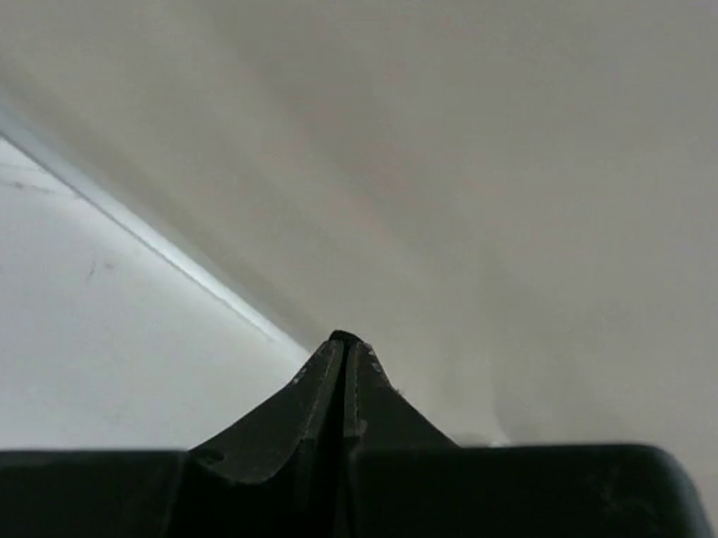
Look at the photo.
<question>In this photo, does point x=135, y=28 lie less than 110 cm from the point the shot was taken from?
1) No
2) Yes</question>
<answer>2</answer>
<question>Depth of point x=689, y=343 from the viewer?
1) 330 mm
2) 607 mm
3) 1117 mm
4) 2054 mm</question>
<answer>2</answer>
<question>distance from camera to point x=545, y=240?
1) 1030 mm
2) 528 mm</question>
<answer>2</answer>
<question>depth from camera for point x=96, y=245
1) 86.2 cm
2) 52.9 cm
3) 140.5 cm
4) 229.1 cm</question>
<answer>2</answer>
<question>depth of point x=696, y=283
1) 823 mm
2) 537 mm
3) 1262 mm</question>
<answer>2</answer>
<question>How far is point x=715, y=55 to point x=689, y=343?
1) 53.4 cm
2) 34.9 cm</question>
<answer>2</answer>
